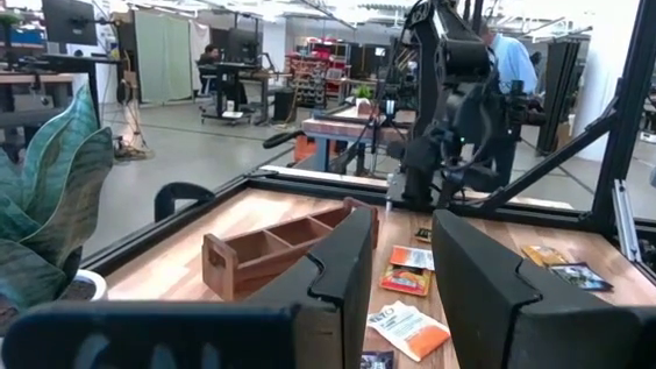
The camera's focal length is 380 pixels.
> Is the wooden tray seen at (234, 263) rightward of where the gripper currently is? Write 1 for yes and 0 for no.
0
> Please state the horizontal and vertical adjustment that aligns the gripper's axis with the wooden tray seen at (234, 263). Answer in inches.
7 inches to the left, 8 inches down
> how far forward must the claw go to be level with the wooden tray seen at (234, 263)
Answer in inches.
~10 inches
